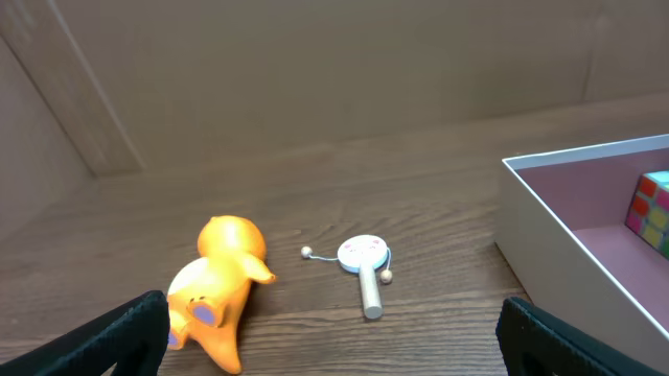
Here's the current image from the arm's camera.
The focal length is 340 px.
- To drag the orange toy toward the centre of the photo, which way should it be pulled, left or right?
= right
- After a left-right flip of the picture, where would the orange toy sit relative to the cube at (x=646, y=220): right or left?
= right
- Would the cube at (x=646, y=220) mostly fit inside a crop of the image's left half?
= no
